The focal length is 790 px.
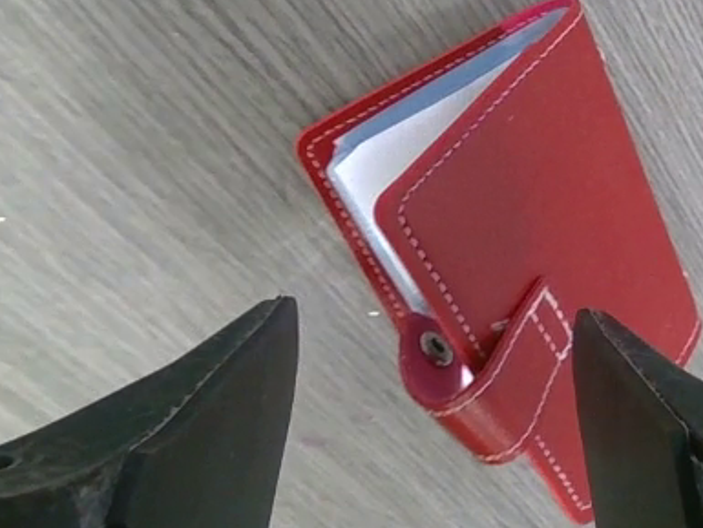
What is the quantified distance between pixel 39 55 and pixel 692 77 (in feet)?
0.525

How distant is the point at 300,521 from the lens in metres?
0.240

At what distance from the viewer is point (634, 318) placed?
0.195 meters

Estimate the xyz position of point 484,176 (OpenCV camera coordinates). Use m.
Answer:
(0.028, -0.018, 0.159)

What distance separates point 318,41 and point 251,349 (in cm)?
9.0

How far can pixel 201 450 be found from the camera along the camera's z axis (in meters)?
0.096

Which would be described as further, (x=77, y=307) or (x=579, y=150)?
(x=77, y=307)

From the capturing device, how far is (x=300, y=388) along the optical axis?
0.724ft

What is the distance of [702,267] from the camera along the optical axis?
0.748ft

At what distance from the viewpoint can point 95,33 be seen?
174 millimetres

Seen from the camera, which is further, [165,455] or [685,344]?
[685,344]

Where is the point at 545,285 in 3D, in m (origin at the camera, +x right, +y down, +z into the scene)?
(0.043, 0.005, 0.172)

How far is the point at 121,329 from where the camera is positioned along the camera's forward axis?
20.4cm

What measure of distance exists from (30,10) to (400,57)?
80 mm

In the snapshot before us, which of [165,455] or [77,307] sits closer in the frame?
[165,455]

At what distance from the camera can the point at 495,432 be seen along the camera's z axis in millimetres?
165

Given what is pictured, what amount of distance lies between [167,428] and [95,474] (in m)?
0.017

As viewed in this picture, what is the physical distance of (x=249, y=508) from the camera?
11.9cm

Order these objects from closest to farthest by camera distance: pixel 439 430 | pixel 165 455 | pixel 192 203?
pixel 165 455, pixel 192 203, pixel 439 430

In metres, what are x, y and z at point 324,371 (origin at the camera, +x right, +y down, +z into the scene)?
(-0.007, 0.029, 0.220)

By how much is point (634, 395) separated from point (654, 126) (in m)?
0.130

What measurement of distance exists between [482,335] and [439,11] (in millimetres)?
77

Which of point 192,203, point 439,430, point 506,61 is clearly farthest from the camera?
point 439,430
